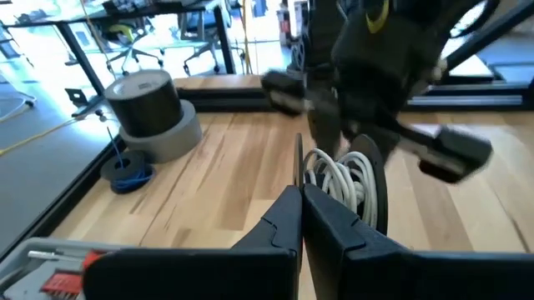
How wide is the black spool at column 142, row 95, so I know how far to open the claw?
That'd be about 10cm.

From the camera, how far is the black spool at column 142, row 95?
It's 41cm away.

